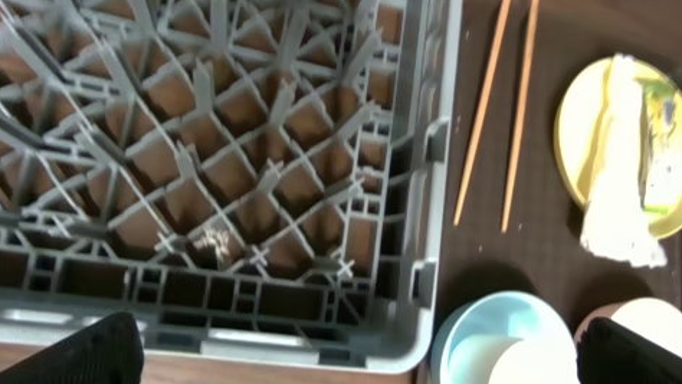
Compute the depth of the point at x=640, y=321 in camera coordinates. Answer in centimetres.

40.1

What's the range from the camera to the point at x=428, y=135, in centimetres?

33.1

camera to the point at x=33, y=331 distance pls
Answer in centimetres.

24.0

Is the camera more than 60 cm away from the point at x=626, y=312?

No

